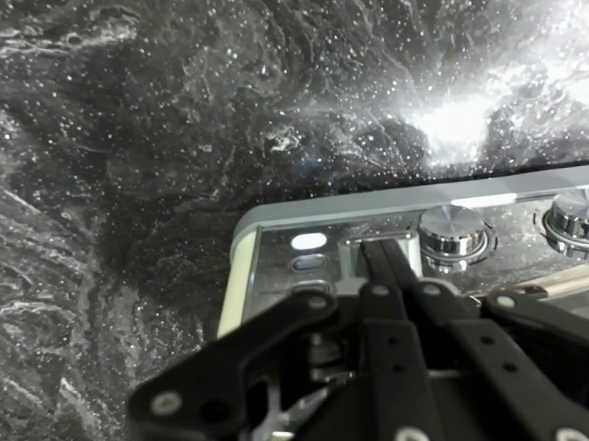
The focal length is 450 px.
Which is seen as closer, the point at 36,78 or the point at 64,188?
the point at 36,78

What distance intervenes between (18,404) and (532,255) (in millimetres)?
376

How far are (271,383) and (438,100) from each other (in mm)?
169

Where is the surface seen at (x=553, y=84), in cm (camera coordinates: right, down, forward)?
(12.5, -6.5, 21.6)

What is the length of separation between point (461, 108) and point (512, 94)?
0.025 meters

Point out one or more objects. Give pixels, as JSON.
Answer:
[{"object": "silver lever", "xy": [414, 257]}]

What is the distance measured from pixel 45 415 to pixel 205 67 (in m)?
0.312

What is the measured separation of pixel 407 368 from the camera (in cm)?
8.7

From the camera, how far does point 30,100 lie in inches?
8.69

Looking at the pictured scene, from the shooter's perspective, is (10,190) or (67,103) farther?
(10,190)

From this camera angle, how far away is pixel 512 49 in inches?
8.18

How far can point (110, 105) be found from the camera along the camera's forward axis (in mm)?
220

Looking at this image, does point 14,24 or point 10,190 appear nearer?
point 14,24

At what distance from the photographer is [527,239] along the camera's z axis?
8.02 inches

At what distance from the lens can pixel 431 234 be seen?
7.90 inches

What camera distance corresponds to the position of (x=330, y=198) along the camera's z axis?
23.2 centimetres

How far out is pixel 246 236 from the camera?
22.3cm

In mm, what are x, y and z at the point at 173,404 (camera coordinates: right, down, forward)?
(-23, 35, 84)
